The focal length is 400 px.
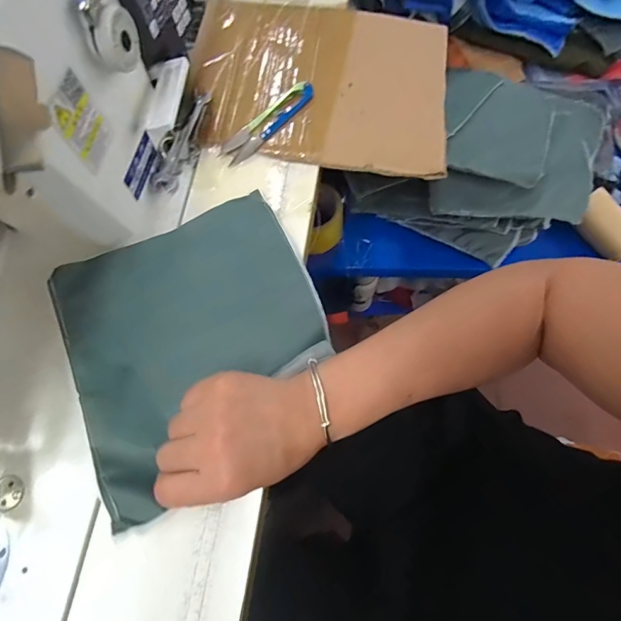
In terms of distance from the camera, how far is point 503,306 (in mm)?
287

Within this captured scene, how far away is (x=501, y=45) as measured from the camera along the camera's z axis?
664 millimetres

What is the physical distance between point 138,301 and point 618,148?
760 mm

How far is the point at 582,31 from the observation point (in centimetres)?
65.2

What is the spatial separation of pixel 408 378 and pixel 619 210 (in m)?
0.506

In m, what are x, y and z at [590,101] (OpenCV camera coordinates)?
(0.453, -0.339, 0.645)

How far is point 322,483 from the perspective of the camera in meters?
0.498

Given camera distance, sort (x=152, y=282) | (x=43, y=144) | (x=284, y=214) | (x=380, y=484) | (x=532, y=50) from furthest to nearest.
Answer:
1. (x=532, y=50)
2. (x=380, y=484)
3. (x=284, y=214)
4. (x=152, y=282)
5. (x=43, y=144)

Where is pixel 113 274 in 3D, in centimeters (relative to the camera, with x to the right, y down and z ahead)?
(-17.2, -3.1, 34.7)

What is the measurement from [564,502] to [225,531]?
36.7cm

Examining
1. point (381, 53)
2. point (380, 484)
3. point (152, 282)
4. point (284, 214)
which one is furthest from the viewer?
point (380, 484)

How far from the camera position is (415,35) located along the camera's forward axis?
442 millimetres

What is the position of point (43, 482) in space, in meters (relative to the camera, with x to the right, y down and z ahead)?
(-0.208, 0.134, 0.312)

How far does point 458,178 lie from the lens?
536 millimetres

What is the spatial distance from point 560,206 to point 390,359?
1.291 feet

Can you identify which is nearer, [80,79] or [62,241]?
[80,79]

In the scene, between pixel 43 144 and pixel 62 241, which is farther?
pixel 62 241

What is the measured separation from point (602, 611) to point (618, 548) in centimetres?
6.2

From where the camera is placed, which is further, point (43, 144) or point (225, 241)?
point (225, 241)

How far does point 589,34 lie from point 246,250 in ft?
2.336

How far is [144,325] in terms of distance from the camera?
33.3 cm

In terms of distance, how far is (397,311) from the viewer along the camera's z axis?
105.8 cm

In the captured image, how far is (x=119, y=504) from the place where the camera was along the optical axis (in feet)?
0.863
